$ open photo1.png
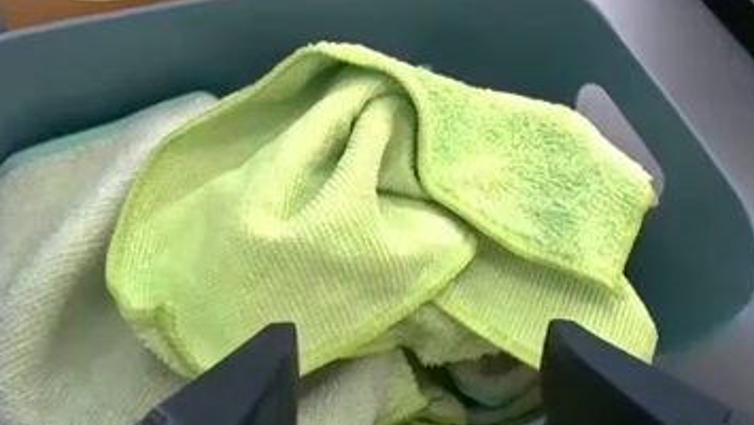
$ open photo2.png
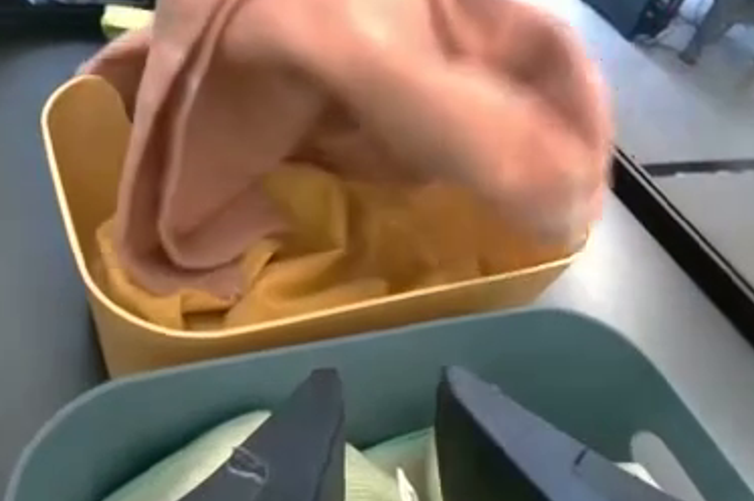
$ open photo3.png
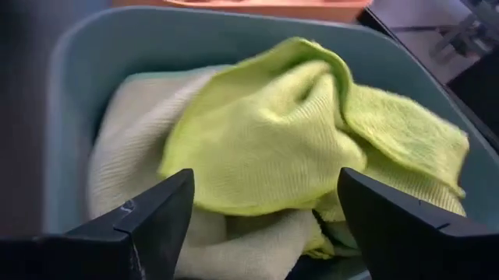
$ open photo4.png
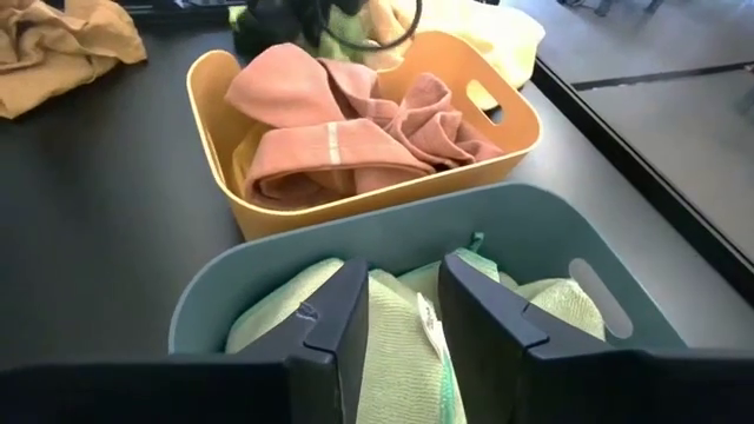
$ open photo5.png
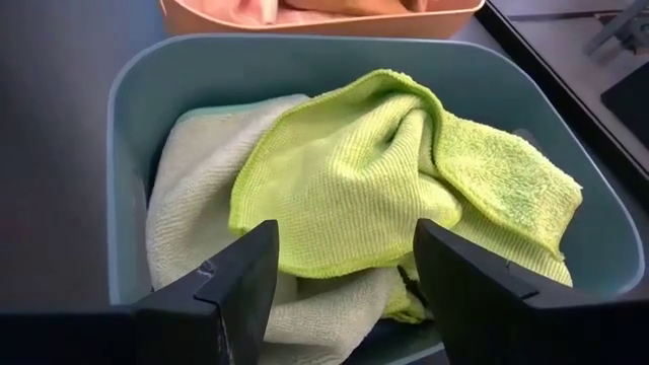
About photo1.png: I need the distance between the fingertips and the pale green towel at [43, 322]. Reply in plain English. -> 14.2 cm in a straight line.
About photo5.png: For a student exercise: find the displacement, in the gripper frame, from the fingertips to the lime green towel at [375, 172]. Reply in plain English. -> You'd move 1.2 cm to the right, 1.0 cm up and 3.9 cm forward.
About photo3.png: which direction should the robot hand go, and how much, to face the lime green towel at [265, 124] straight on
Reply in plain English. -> Translate 0.3 cm to the left and 2.0 cm up.
